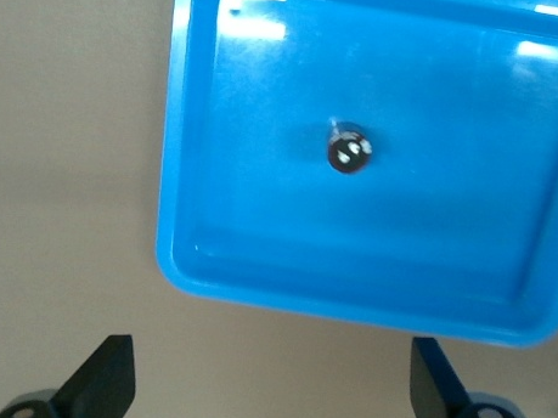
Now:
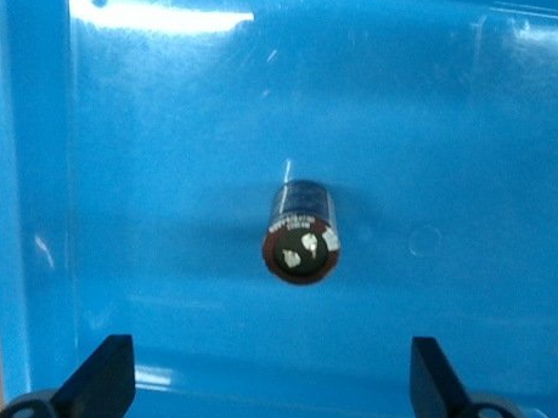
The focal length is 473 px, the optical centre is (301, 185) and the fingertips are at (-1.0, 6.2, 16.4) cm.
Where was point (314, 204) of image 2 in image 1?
[356, 130]
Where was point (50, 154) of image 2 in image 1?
[199, 99]
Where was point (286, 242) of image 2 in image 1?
[341, 147]
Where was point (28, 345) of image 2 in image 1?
[175, 210]
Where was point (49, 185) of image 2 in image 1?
[196, 117]
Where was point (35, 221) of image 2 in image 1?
[188, 138]
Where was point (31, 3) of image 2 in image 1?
[203, 11]
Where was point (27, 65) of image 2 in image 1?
[196, 45]
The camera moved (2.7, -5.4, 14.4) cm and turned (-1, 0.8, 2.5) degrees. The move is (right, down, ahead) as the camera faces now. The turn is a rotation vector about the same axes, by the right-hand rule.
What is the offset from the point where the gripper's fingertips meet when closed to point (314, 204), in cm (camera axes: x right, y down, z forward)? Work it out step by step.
Same point in image 1: (356, 130)
Lens distortion: small
Corrected for the turn = (356, 130) rotated by (1, -0.8, -2.5) degrees = (347, 119)
Parallax in y = 119 - 204 = -85 px
Pixels from centre = 119 - 185 = -66 px
Depth = (focal length × move down - pixels from centre × move ahead) / parallax = (473 × (-5.4) - (-66) × 14.4) / (-85) = (-2554.2 - (-950.4)) / (-85) = -1603.8 / (-85) = 18.9 cm
Right of the camera = (x - centre x) × depth / focal length = (314 - 301) × 18.9 / 473 = 0.5 cm
Down from the camera = (y - centre y) × depth / focal length = (204 - 185) × 18.9 / 473 = 0.8 cm
From the fingertips = (right, down, depth) - fingertips = (0.5, 0.8, 18.9) - (-1.0, 6.2, 16.4) = (1.5, -5.4, 2.5) cm
If I closed now, would that point be between the fingertips? no
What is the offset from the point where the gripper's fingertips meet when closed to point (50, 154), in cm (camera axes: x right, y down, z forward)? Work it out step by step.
Same point in image 1: (199, 99)
Lens distortion: small
Corrected for the turn = (199, 99) rotated by (1, -0.8, -2.5) degrees = (188, 95)
Parallax in x = 188 - 50 = 138 px
Pixels from centre = 188 - 301 = -113 px
Depth = (focal length × move right - pixels from centre × move ahead) / parallax = (473 × 2.7 - (-113) × 14.4) / 138 = (1277.1 - (-1627.2)) / 138 = 2904.3 / 138 = 21.0 cm
Right of the camera = (x - centre x) × depth / focal length = (50 - 301) × 21.0 / 473 = -11.1 cm
Down from the camera = (y - centre y) × depth / focal length = (154 - 185) × 21.0 / 473 = -1.4 cm
From the fingertips = (right, down, depth) - fingertips = (-11.1, -1.4, 21.0) - (-1.0, 6.2, 16.4) = (-10.1, -7.6, 4.6) cm
If I closed now, would that point be between the fingertips? no
